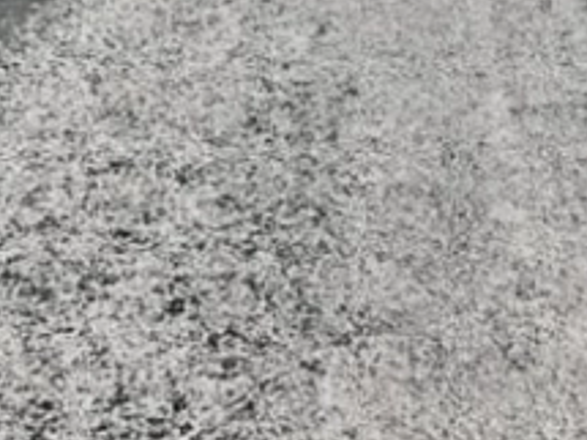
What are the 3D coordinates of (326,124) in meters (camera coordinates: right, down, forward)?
(0.15, -0.42, 4.97)

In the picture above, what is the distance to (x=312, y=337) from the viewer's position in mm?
3435

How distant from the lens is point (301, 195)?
4345 mm

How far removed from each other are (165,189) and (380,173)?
821 millimetres

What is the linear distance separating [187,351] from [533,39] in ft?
10.8

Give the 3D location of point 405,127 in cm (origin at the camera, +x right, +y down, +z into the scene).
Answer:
(49, -40, 492)

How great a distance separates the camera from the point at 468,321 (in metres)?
3.49

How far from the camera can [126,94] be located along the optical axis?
17.7 feet

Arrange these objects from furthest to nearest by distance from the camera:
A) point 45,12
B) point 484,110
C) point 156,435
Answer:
point 45,12
point 484,110
point 156,435

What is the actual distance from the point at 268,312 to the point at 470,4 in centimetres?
357

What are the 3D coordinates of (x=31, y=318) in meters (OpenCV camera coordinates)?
(-0.76, 0.29, 3.61)

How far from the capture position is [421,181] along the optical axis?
14.5ft

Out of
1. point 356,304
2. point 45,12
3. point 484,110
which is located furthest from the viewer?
point 45,12

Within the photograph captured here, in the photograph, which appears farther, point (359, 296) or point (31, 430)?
point (359, 296)

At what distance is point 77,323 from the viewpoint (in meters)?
3.57

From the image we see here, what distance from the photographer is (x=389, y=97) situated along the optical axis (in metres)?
5.25

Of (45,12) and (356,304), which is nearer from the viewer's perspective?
(356,304)

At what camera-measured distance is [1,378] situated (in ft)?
10.9

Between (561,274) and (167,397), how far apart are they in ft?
4.44

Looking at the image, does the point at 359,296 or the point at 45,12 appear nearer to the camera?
the point at 359,296

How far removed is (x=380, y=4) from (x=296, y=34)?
0.75 meters

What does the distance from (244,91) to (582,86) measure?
160 centimetres

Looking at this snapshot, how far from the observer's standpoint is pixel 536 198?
426 cm
